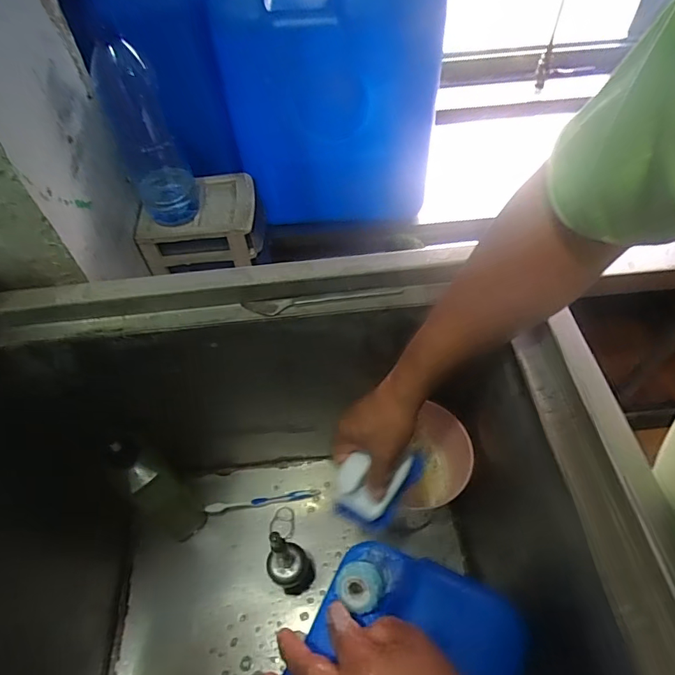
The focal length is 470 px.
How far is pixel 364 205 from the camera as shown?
0.891m

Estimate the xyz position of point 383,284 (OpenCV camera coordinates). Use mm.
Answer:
(49, -57, 496)

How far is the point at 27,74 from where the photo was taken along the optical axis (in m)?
0.449

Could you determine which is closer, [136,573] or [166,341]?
[166,341]

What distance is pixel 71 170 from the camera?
1.715ft

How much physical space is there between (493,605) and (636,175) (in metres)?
0.344

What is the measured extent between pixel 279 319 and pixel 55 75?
0.360 metres

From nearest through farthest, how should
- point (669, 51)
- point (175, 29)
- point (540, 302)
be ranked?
point (669, 51), point (540, 302), point (175, 29)

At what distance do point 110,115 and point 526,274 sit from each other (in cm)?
55.9

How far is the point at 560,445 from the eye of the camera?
15.69 inches

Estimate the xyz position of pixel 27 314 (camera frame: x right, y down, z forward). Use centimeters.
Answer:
(-32.5, -2.4, 48.8)

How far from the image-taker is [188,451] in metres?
0.802

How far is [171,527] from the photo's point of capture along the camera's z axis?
751 millimetres

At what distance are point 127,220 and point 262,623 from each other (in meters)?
0.612

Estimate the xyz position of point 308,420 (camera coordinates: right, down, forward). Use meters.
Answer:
(-0.052, 0.149, 0.840)

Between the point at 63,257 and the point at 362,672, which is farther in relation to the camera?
the point at 63,257

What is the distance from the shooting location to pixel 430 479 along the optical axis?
0.693 m

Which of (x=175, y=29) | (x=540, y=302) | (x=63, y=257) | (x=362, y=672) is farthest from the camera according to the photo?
(x=175, y=29)

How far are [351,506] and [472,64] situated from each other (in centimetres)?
123.8

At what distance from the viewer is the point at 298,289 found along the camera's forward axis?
49.2cm

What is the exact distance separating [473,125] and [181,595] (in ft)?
3.758

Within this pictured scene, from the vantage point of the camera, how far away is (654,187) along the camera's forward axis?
250 mm

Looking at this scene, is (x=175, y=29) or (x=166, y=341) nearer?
(x=166, y=341)
